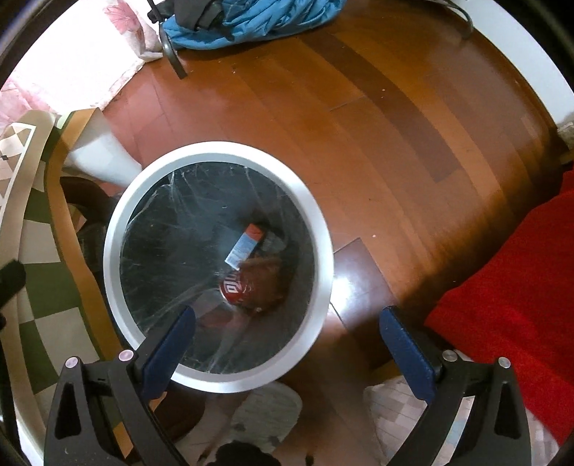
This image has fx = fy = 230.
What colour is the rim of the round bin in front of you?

White

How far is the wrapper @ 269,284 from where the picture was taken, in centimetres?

36.9

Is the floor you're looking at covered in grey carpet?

No, the floor is made of reddish-brown wooden boards.

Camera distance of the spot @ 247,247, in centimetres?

40.2

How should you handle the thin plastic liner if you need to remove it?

Gather its edges gently and lift slowly, without tearing it.

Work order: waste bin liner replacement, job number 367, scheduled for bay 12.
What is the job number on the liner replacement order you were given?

367

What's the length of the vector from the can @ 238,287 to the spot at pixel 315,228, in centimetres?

24.1

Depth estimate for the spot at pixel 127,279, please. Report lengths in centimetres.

21.5

